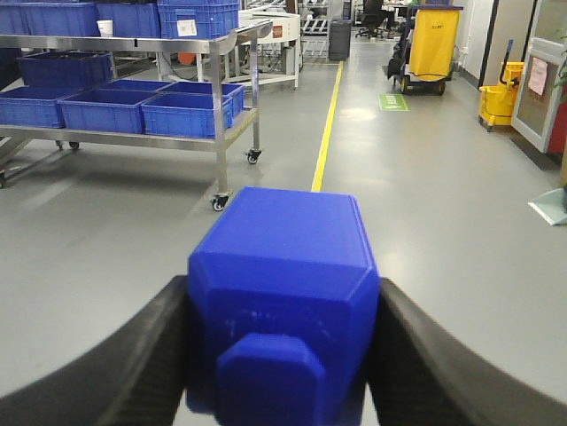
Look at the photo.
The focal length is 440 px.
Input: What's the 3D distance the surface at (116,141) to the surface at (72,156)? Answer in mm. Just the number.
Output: 975
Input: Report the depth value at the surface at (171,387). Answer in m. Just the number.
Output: 0.091
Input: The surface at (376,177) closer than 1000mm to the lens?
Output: No.
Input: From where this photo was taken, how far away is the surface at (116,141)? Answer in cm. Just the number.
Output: 232.8
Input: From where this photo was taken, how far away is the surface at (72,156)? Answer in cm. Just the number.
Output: 309.5
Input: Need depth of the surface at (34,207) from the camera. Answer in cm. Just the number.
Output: 241.0
